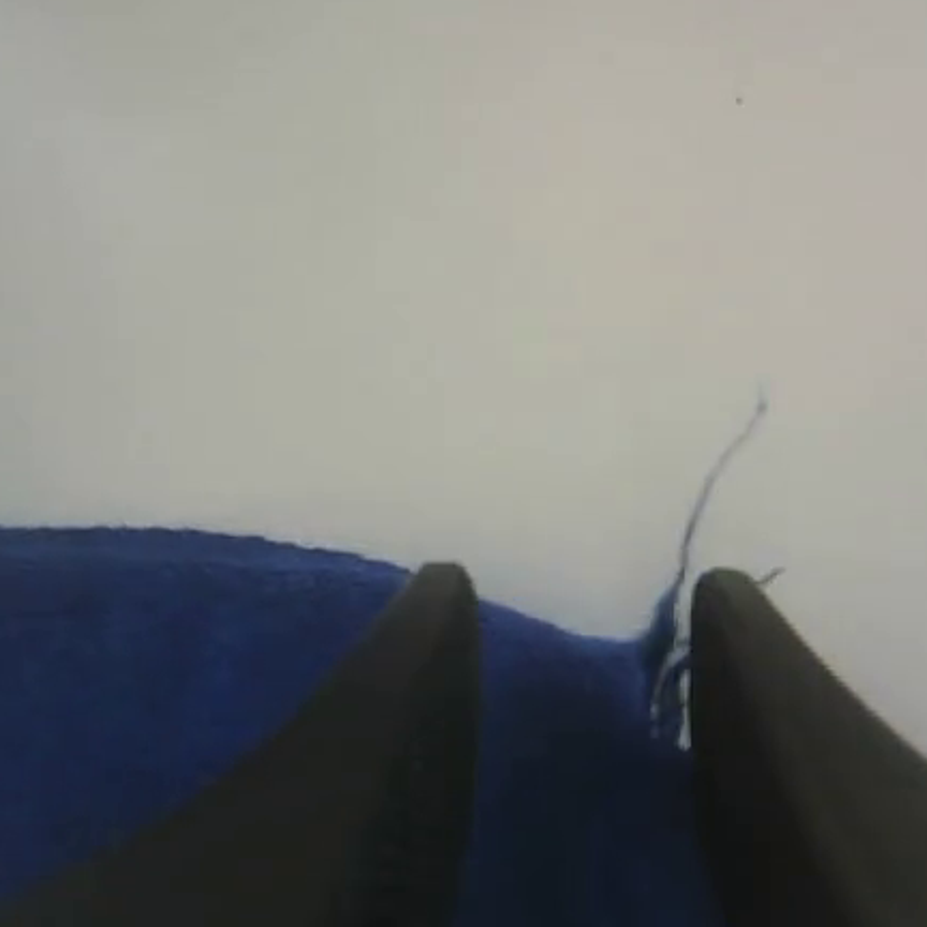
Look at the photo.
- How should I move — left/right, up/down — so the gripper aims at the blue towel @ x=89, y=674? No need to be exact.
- Move the gripper 7 cm to the left and 2 cm down.
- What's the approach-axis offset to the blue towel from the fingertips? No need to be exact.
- About 2 cm, forward only.
